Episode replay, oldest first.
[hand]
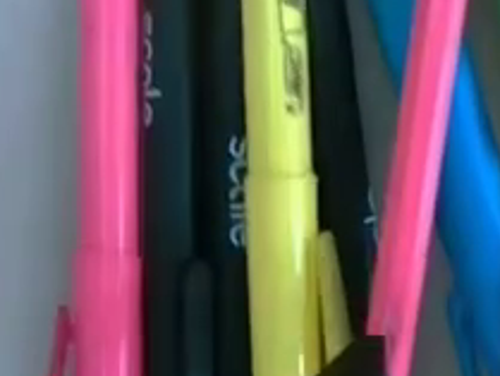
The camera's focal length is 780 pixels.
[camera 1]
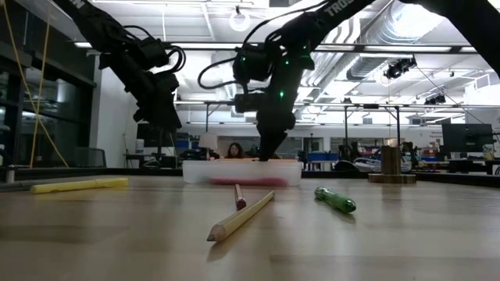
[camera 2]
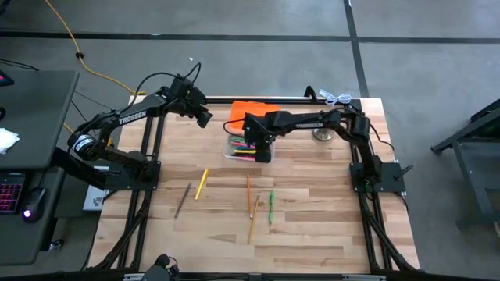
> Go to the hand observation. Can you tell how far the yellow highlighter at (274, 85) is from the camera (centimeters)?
12.2
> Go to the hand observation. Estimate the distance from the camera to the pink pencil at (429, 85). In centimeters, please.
11.5
